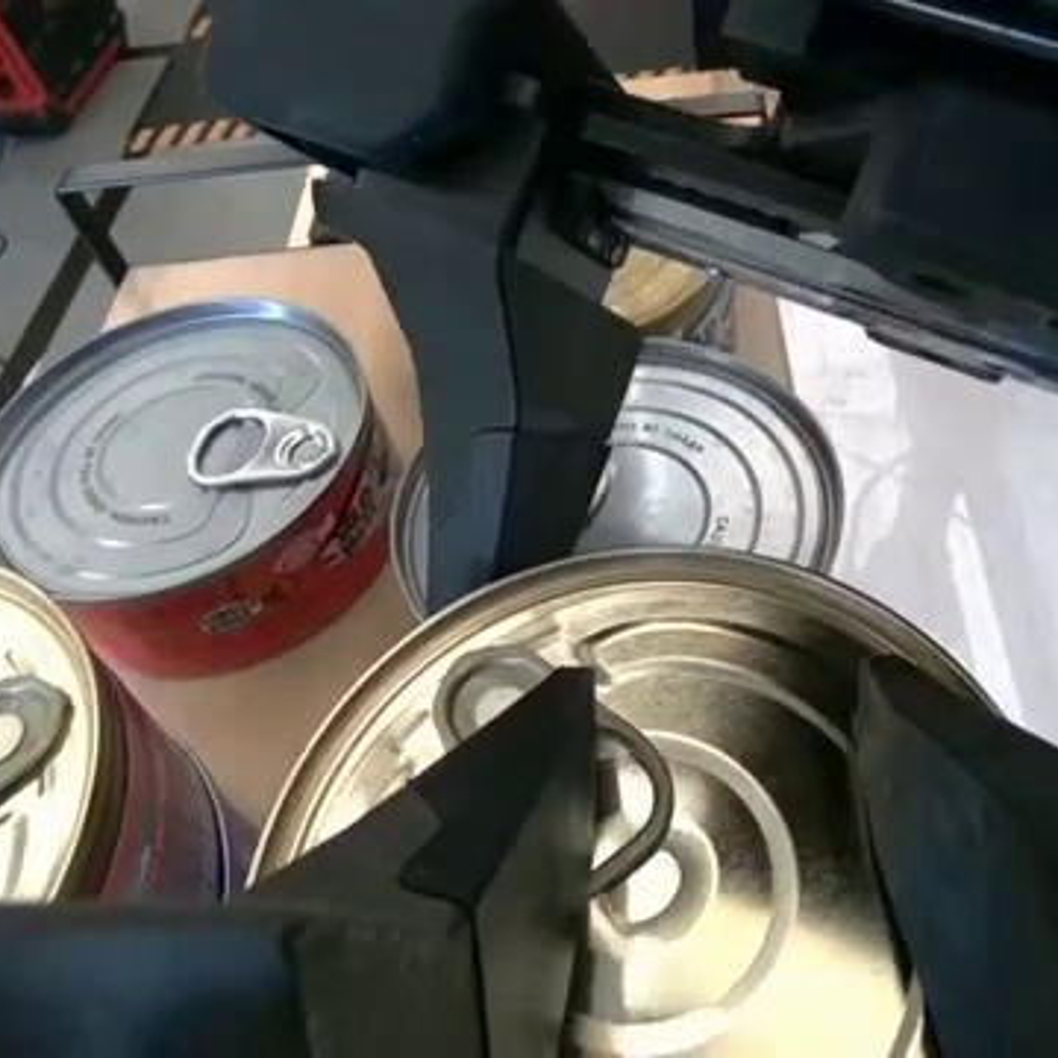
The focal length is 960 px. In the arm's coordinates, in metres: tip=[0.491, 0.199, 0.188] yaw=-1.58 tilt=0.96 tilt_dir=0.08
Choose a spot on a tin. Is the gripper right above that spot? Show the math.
Tin: pixel (742, 965)
Where the gripper would land: (732, 713)
Error right in the picture ~ 0.000 m
Error up in the picture ~ -0.027 m
Picture right, in the arm's axes = (cos(yaw), sin(yaw)) = (cos(-1.58), sin(-1.58)) = (-0.009, -1.000)
Picture up, in the arm's axes = (-sin(yaw), cos(yaw)) = (1.000, -0.009)
Move = error right * picture right + error up * picture up = 0.000 * (-0.009, -1.000) + (-0.027) * (1.000, -0.009) = (-0.027, 0.000) m
Target = tip + move = (0.491, 0.199) + (-0.027, 0.000) = (0.464, 0.199) m
Distance to move = sqrt((-0.027)**2 + 0.000**2) = 0.027 m
Lined up (within 0.02 m)? 0.027 >= 0.02, so no
